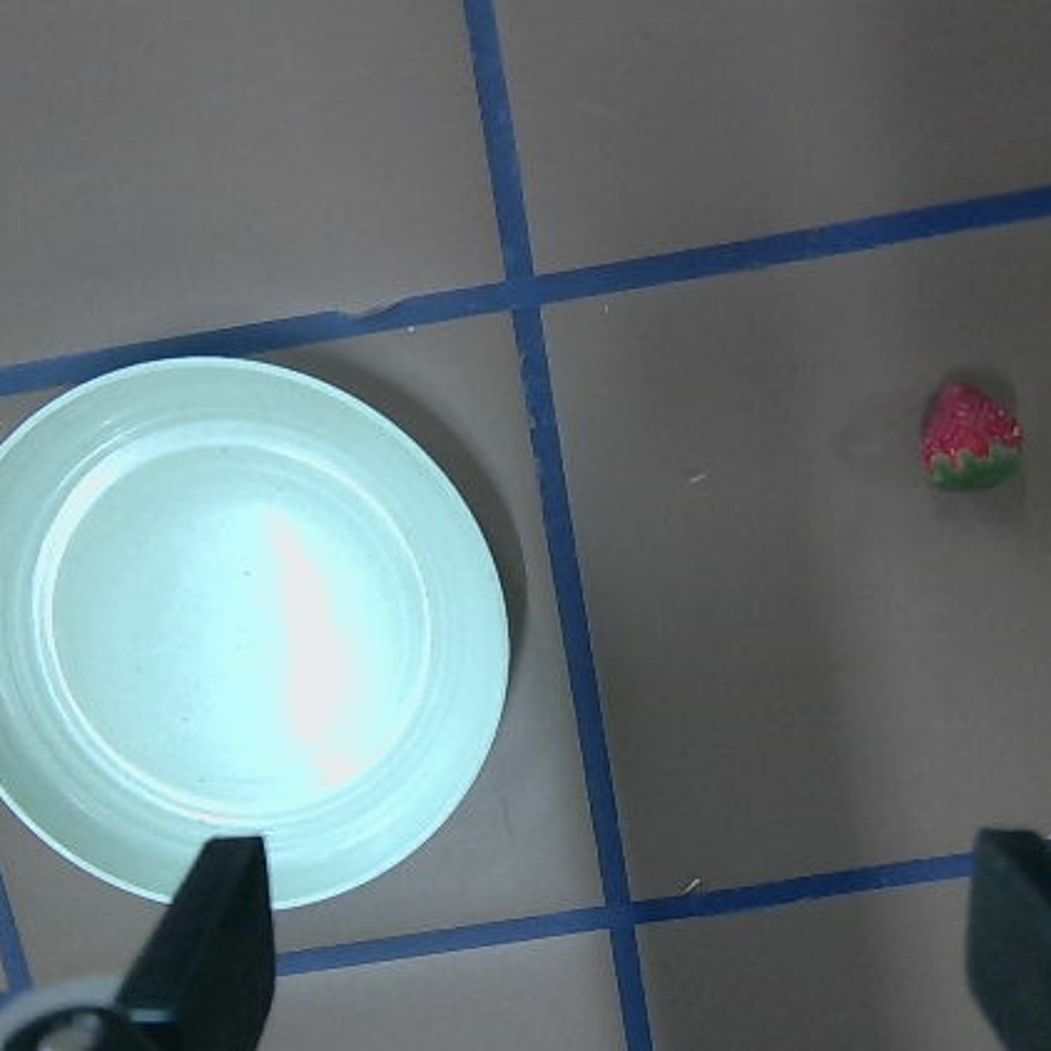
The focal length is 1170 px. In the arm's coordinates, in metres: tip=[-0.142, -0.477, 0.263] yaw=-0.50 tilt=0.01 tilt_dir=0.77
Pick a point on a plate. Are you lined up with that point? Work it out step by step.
Plate: pixel (220, 608)
Going straight down, the gripper lands at: (582, 535)
Error right in the image ~ -0.131 m
Error up in the image ~ -0.024 m
Image right, in the arm's axes = (cos(yaw), sin(yaw)) = (cos(-0.50), sin(-0.50)) = (0.878, -0.479)
Image up, in the arm's axes = (-sin(yaw), cos(yaw)) = (0.479, 0.878)
Move = error right * image right + error up * image up = -0.131 * (0.878, -0.479) + (-0.024) * (0.479, 0.878) = (-0.127, 0.042) m
New position = tip + move = (-0.142, -0.477) + (-0.127, 0.042) = (-0.269, -0.435) m
Length of the move = sqrt((-0.127)**2 + 0.042**2) = 0.134 m
Lined up (within 0.02 m)? 0.134 >= 0.02, so no
